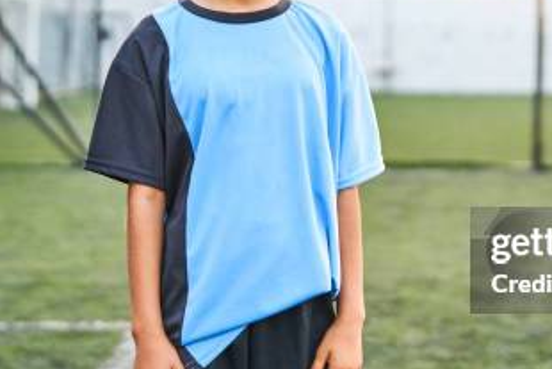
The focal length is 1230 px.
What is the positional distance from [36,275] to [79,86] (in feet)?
49.6

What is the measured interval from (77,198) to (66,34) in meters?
10.8

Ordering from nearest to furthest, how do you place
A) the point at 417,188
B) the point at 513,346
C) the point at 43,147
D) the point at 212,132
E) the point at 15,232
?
1. the point at 212,132
2. the point at 513,346
3. the point at 15,232
4. the point at 417,188
5. the point at 43,147

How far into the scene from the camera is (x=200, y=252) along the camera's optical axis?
5.98 feet

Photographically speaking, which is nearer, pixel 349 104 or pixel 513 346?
pixel 349 104

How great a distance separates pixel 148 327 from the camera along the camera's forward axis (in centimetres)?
182

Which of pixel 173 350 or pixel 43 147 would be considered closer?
pixel 173 350

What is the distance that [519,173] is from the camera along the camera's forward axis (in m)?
9.38

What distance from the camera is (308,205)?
185 cm

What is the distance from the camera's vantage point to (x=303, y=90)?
5.98 ft

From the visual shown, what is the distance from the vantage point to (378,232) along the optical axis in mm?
6647

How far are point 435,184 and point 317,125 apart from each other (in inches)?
277

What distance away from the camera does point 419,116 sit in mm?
16100

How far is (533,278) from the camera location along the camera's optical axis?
5400 mm

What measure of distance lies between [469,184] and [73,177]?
2.88 meters

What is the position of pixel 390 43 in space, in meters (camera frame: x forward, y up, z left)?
(23.09, 2.65, -2.16)

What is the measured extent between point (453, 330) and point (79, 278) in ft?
5.75

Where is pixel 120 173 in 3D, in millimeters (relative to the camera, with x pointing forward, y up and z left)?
(1794, 16, 223)

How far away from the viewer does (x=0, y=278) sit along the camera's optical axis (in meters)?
5.40

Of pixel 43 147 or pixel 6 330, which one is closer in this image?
pixel 6 330

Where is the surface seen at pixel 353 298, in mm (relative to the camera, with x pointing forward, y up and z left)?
(1914, -176, -120)

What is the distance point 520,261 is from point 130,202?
4305 millimetres

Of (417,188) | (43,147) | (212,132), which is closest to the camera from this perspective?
(212,132)
